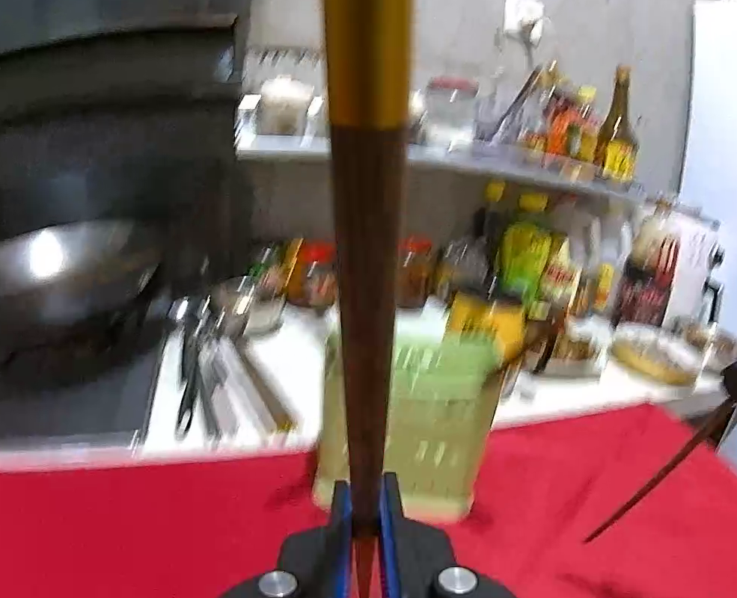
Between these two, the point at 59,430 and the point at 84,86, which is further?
the point at 84,86

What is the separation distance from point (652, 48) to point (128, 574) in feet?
4.49

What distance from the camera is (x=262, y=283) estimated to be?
2.446 ft

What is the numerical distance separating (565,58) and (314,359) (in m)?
0.81

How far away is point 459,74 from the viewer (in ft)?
2.59

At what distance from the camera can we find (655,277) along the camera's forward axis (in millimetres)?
796

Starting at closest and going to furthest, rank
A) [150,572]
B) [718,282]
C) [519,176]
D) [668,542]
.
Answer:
[150,572] → [668,542] → [519,176] → [718,282]

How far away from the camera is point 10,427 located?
1.257ft

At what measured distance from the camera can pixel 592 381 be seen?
641mm

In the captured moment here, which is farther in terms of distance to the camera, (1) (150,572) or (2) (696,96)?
(2) (696,96)

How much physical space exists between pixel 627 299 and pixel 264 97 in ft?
2.49

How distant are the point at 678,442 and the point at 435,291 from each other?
0.53m

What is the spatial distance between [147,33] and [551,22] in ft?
2.51

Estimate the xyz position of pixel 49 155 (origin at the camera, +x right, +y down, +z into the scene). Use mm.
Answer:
(-523, -269, 613)

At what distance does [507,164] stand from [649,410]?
453mm

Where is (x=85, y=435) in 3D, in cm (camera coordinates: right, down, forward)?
(-29.3, 12.9, 39.5)

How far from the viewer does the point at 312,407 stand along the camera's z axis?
20.22 inches

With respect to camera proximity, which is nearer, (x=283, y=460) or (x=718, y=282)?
(x=283, y=460)

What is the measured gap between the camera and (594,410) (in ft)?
1.79

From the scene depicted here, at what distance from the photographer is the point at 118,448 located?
0.39m

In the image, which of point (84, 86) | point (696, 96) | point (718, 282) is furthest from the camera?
point (696, 96)

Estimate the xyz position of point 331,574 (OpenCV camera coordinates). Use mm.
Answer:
(-7, 51, 74)

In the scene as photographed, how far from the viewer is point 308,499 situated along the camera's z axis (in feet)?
1.19
